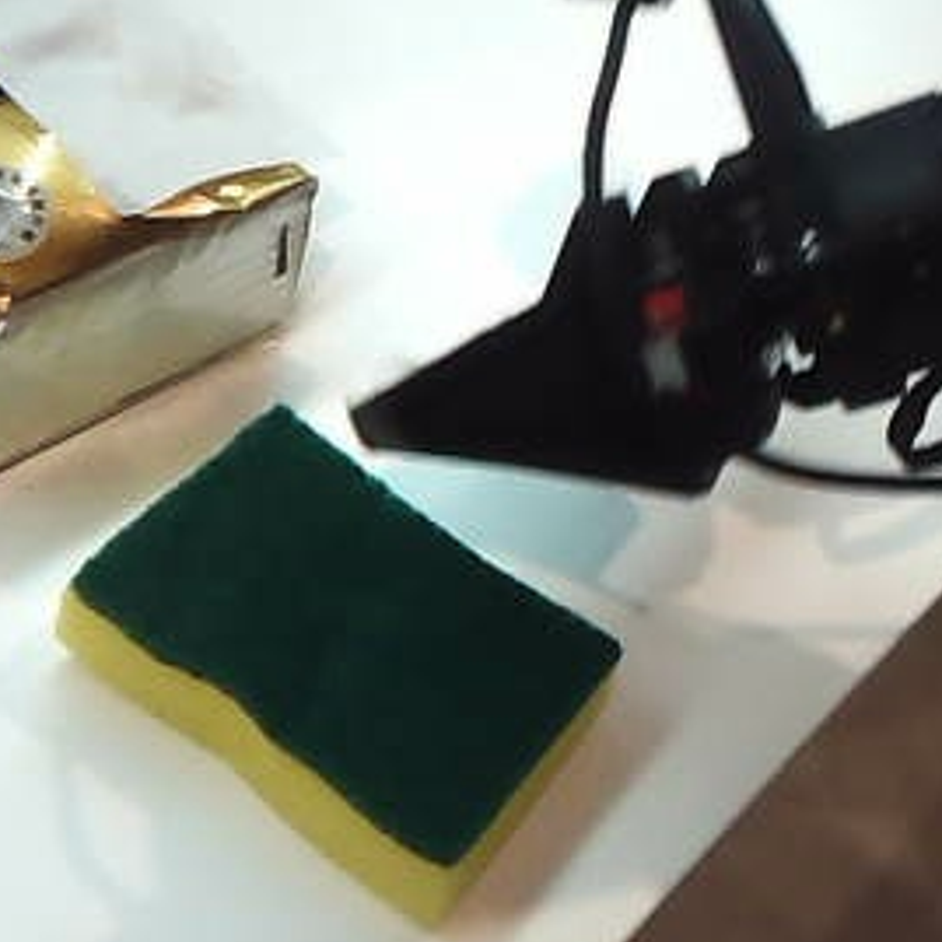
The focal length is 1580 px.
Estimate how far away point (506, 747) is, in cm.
33.7
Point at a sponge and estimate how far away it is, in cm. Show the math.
Position in the image: (383, 681)
Opposite edges: (153, 509), (534, 795)
Size in pixels = sqrt((534 - 153)^2 + (795 - 509)^2) = 476 px
Actual size ≈ 10.4 cm
Distance from the camera = focal length * actual size / size in pixels = 1580 * 10.4 / 476 = 34.5 cm
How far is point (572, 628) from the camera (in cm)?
36.2
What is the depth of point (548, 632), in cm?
36.0
